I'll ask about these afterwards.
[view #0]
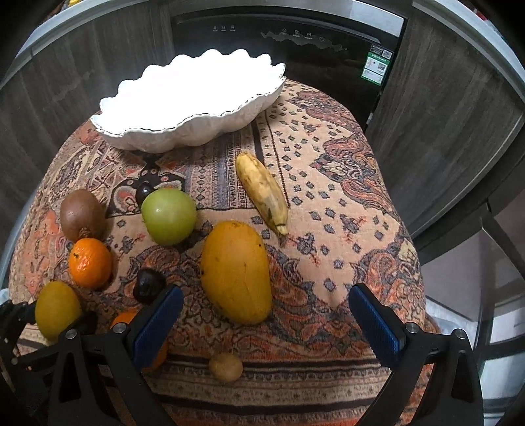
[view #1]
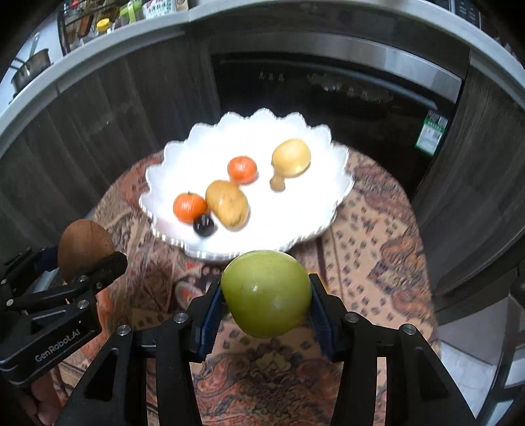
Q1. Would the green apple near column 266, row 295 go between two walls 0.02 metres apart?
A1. no

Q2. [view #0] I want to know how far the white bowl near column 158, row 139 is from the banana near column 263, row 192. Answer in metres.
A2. 0.117

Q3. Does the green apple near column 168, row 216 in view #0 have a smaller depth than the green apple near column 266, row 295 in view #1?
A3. no

